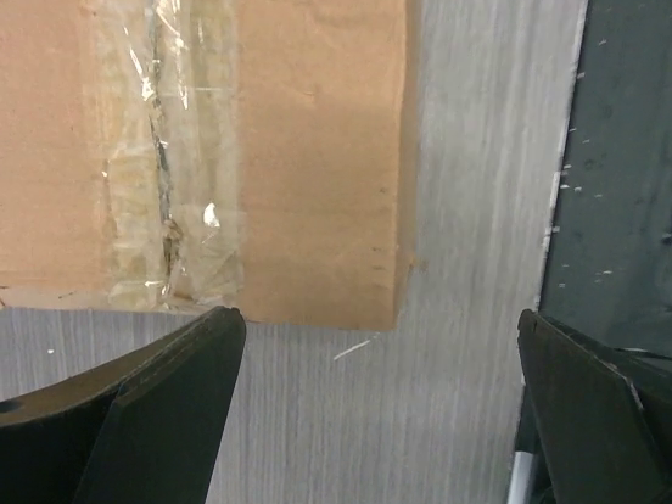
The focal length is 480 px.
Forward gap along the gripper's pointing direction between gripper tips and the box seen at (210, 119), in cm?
5.1
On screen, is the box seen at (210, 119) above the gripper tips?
yes
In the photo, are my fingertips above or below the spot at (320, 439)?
above
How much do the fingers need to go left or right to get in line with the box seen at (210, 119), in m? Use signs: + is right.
-0.054
